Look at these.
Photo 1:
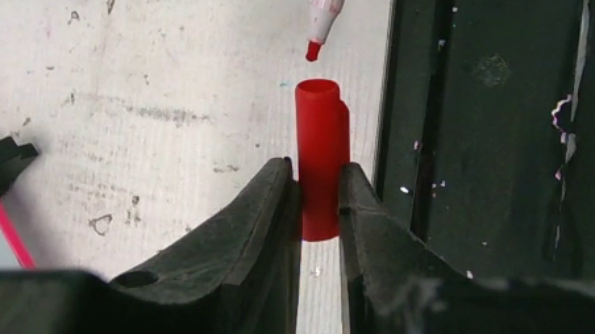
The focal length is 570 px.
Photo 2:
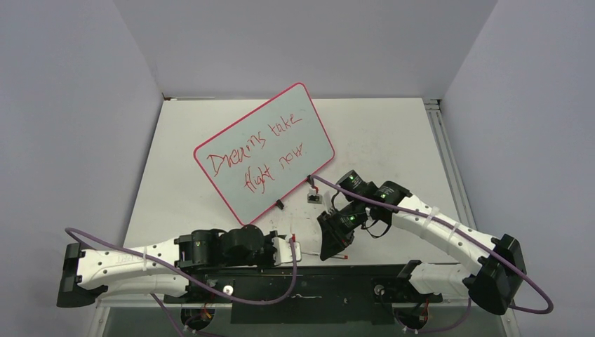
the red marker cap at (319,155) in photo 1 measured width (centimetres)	1.3
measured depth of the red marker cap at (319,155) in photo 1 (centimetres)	14.1
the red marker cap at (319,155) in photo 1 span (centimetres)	4.1
